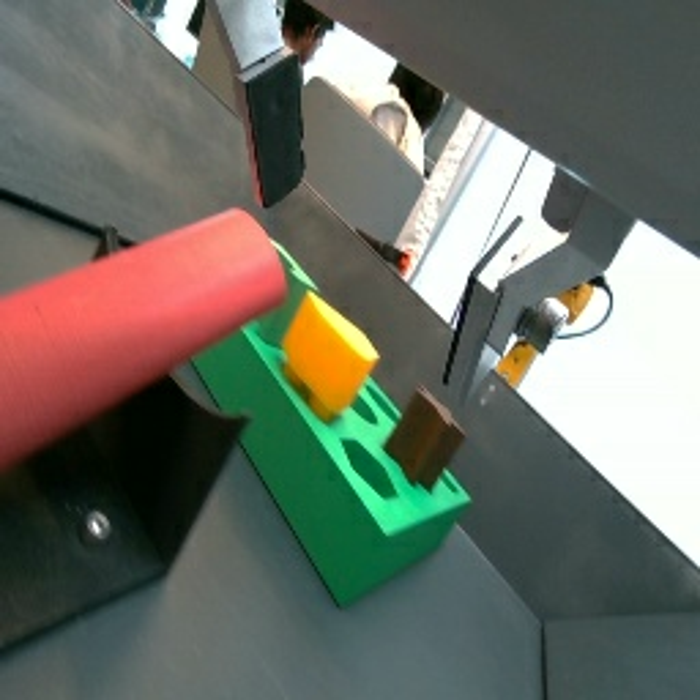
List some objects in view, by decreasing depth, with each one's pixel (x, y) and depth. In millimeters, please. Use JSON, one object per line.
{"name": "brown block", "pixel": [425, 438], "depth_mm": 359}
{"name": "yellow block", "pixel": [329, 356], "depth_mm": 315}
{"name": "green block with holes", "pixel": [348, 504], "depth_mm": 279}
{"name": "red cylinder", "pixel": [77, 343], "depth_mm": 162}

